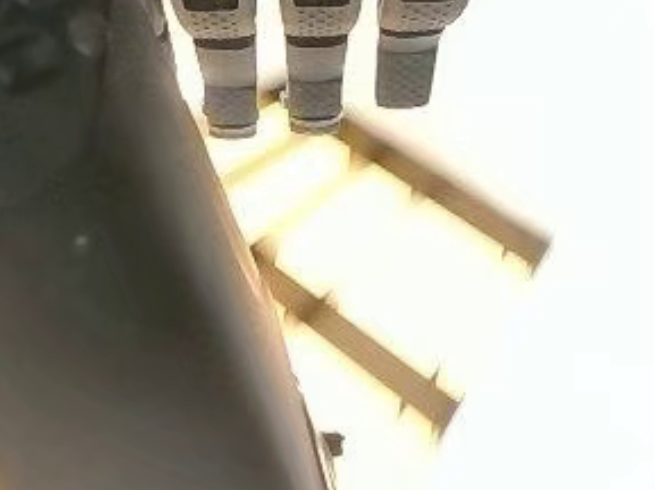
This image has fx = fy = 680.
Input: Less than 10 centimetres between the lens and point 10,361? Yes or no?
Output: yes
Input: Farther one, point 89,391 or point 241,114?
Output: point 241,114
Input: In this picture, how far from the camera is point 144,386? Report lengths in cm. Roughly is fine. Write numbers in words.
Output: six centimetres
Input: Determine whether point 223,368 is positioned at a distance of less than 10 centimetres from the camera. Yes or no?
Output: yes
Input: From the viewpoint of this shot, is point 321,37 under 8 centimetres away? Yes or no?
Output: no
